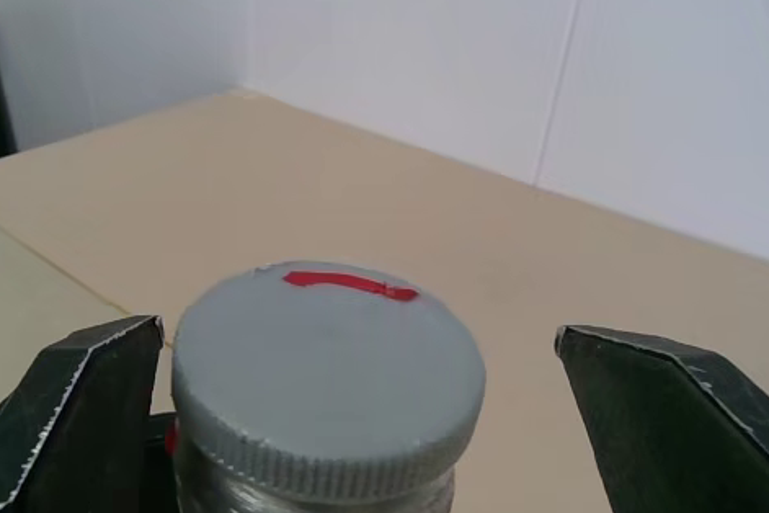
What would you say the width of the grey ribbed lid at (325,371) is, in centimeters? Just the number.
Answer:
4.2
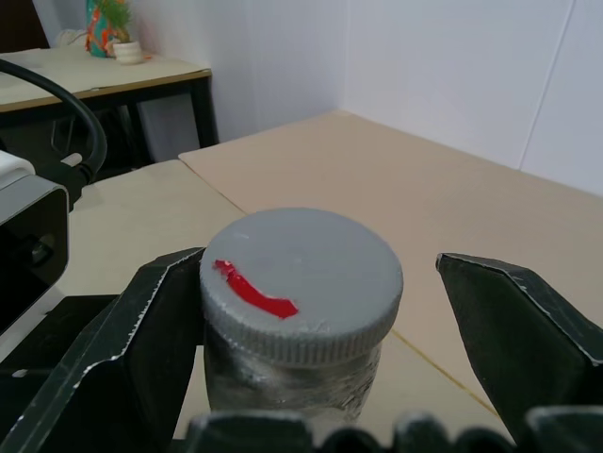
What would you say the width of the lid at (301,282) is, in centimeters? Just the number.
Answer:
4.3
